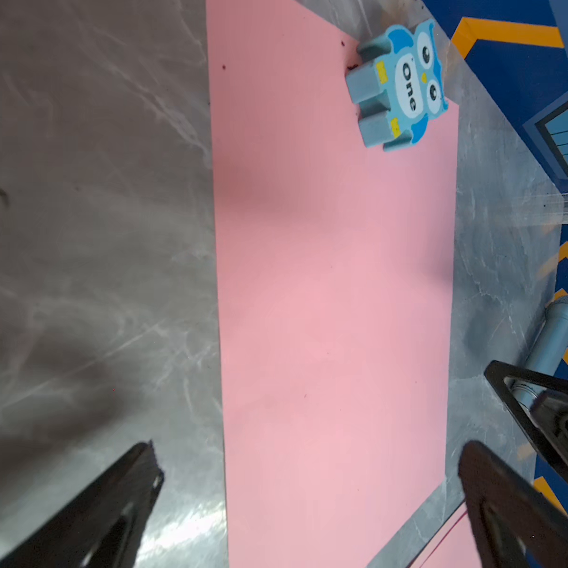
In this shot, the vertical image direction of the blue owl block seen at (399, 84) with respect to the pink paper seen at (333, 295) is up.
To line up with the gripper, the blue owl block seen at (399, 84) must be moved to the left in this image.
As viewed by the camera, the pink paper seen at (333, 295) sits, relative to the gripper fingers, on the right.
